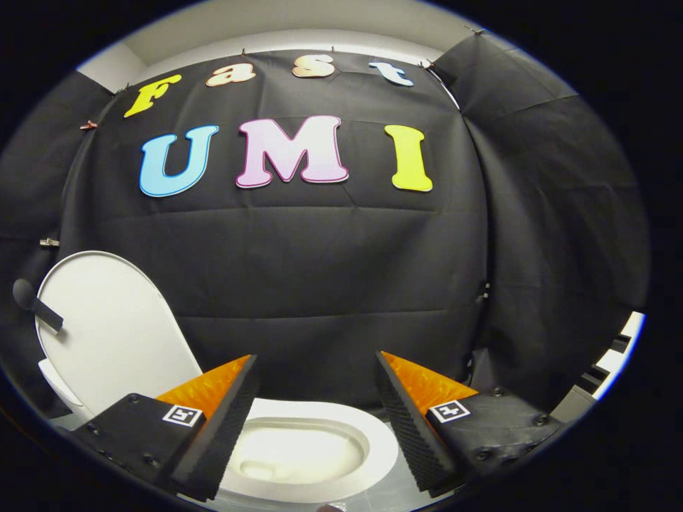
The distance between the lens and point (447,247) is 0.790 m.
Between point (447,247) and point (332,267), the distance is 0.431 m.
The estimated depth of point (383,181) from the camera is 0.746 m.
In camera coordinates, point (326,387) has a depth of 0.704 m.
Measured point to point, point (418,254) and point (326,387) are 0.623 m apart.
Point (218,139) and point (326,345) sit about 0.898 m from each other.
